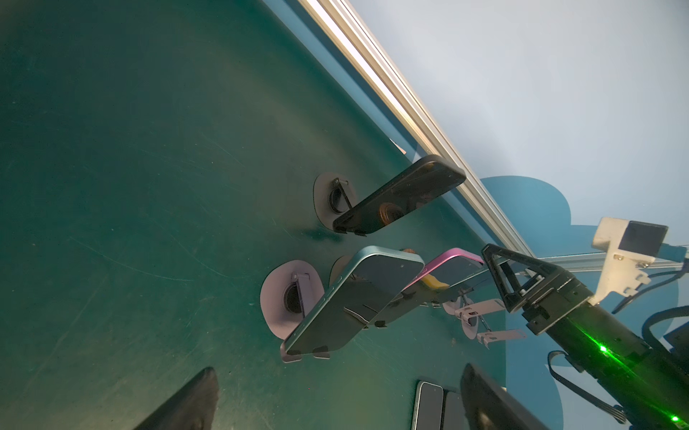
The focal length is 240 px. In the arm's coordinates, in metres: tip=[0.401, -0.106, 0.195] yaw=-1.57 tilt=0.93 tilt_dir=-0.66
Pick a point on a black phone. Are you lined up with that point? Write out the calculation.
Black phone: pixel (431, 176)
Going straight down, the gripper lands at: (215, 333)
Offset right in the image ≈ 0.134 m
Offset up in the image ≈ 0.130 m
Image right, in the arm's axes = (cos(yaw), sin(yaw)) = (cos(-1.57), sin(-1.57)) = (0.001, -1.000)
Image up, in the arm's axes = (-sin(yaw), cos(yaw)) = (1.000, 0.001)
Move = offset right × image right + offset up × image up = 0.134 × (0.001, -1.000) + 0.130 × (1.000, 0.001) = (0.130, -0.134) m
New position = tip + move = (0.401, -0.106) + (0.130, -0.134) = (0.531, -0.240) m
Distance to move = √(0.130² + (-0.134)²) = 0.187 m
Lined up (within 0.02 m)? 0.187 ≥ 0.02, so no
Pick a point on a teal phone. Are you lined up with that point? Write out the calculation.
Teal phone: pixel (381, 271)
Going straight down, the gripper lands at: (215, 333)
Offset right in the image ≈ 0.074 m
Offset up in the image ≈ 0.046 m
Image right, in the arm's axes = (cos(yaw), sin(yaw)) = (cos(-1.57), sin(-1.57)) = (0.001, -1.000)
Image up, in the arm's axes = (-sin(yaw), cos(yaw)) = (1.000, 0.001)
Move = offset right × image right + offset up × image up = 0.074 × (0.001, -1.000) + 0.046 × (1.000, 0.001) = (0.046, -0.074) m
New position = tip + move = (0.401, -0.106) + (0.046, -0.074) = (0.447, -0.180) m
Distance to move = √(0.046² + (-0.074)²) = 0.087 m
Lined up (within 0.02 m)? 0.087 ≥ 0.02, so no
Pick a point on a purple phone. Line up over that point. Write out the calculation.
Purple phone: pixel (441, 276)
Going straight down, the gripper lands at: (215, 333)
Offset right in the image ≈ 0.163 m
Offset up in the image ≈ 0.046 m
Image right, in the arm's axes = (cos(yaw), sin(yaw)) = (cos(-1.57), sin(-1.57)) = (0.001, -1.000)
Image up, in the arm's axes = (-sin(yaw), cos(yaw)) = (1.000, 0.001)
Move = offset right × image right + offset up × image up = 0.163 × (0.001, -1.000) + 0.046 × (1.000, 0.001) = (0.046, -0.163) m
New position = tip + move = (0.401, -0.106) + (0.046, -0.163) = (0.447, -0.269) m
Distance to move = √(0.046² + (-0.163)²) = 0.169 m
Lined up before moving (within 0.02 m)? 0.169 ≥ 0.02, so no
